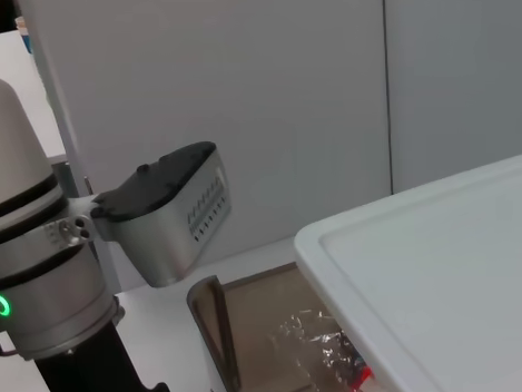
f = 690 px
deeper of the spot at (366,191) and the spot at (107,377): spot at (366,191)
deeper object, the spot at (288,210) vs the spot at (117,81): spot at (288,210)
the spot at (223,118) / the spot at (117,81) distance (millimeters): 144
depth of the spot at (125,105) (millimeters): 787
